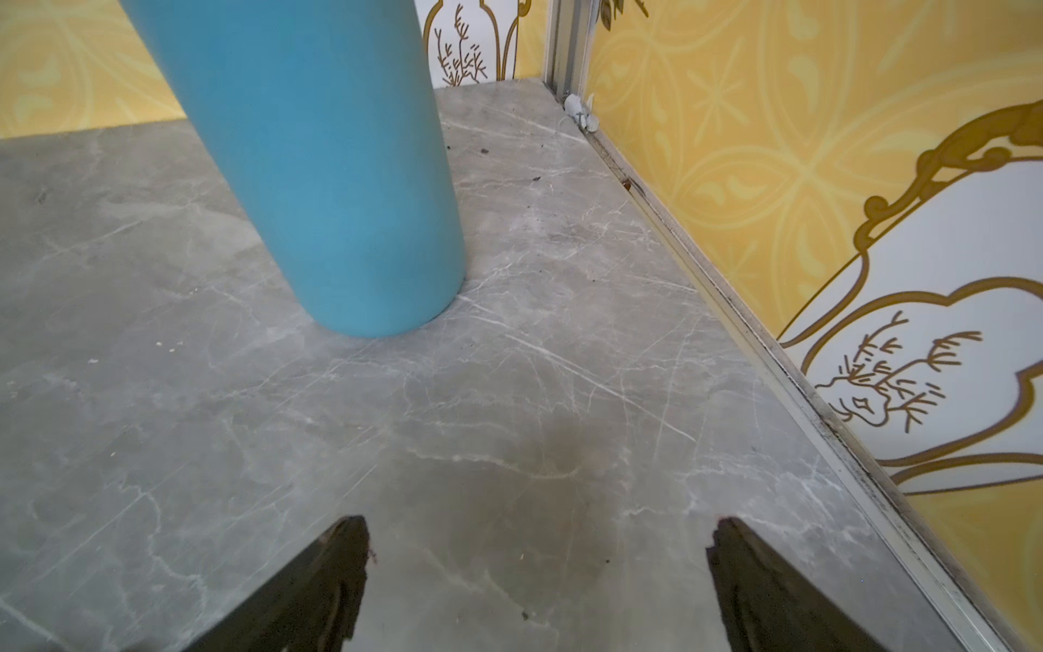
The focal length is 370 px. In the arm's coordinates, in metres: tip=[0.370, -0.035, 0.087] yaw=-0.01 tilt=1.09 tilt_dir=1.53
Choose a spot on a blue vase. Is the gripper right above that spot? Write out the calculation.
Blue vase: at (316, 169)
Spot straight below the gripper: (516, 568)
Error right in the picture: about -0.082 m
Error up in the picture: about 0.111 m
Picture right, in the arm's axes = (cos(yaw), sin(yaw)) = (cos(-0.01), sin(-0.01)) = (1.000, -0.010)
Picture up, in the arm's axes = (-sin(yaw), cos(yaw)) = (0.010, 1.000)
Move = error right * picture right + error up * picture up = -0.082 * (1.000, -0.010) + 0.111 * (0.010, 1.000) = (-0.081, 0.112) m
Target = tip + move = (0.370, -0.035) + (-0.081, 0.112) = (0.289, 0.077) m
Length of the move = sqrt((-0.081)^2 + 0.112^2) = 0.138 m
Lined up (within 0.02 m)? 0.138 >= 0.02, so no
